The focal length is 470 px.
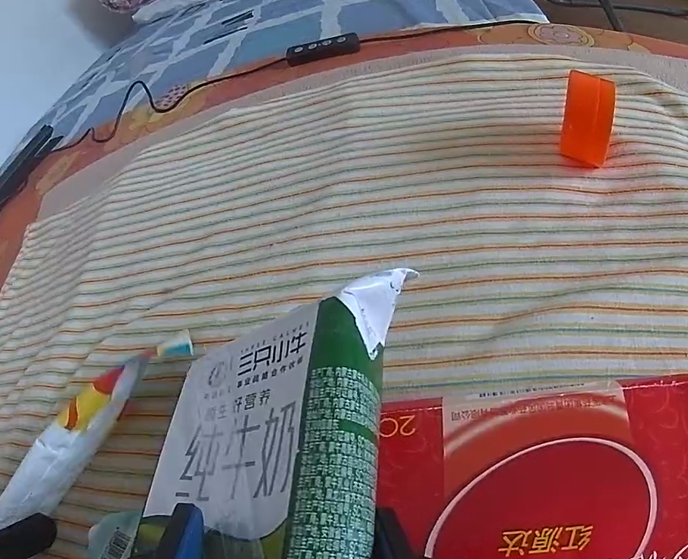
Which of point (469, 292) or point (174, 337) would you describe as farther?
point (174, 337)

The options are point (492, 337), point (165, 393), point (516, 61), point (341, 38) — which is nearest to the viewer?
point (492, 337)

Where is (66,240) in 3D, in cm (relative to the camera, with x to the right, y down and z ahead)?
(-21.0, -4.0, 31.4)

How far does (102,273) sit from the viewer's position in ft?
0.870

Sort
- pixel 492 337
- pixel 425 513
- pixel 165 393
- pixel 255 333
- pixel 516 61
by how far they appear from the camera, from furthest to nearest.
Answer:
pixel 516 61 → pixel 165 393 → pixel 492 337 → pixel 255 333 → pixel 425 513

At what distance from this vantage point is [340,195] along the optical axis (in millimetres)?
238

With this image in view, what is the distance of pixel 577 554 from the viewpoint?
0.326ft

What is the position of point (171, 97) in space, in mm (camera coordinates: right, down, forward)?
(-179, -213, 467)

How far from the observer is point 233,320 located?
209mm

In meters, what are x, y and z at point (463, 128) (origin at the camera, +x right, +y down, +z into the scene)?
(0.067, -0.086, 0.246)

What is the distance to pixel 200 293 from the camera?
0.226 metres

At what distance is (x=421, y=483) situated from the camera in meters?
0.124

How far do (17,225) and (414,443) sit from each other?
20.12 inches

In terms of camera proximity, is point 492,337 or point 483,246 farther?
point 483,246

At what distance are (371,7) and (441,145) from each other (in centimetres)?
41.3

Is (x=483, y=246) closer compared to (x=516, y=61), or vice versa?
(x=483, y=246)

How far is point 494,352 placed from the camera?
164 millimetres

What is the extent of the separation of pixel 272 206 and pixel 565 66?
21.5cm

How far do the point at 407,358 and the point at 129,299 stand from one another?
16.1 cm

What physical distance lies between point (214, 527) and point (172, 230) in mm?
201

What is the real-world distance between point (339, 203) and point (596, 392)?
0.150 m

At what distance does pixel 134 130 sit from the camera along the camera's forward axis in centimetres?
44.6

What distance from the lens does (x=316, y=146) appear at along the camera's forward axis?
0.271m
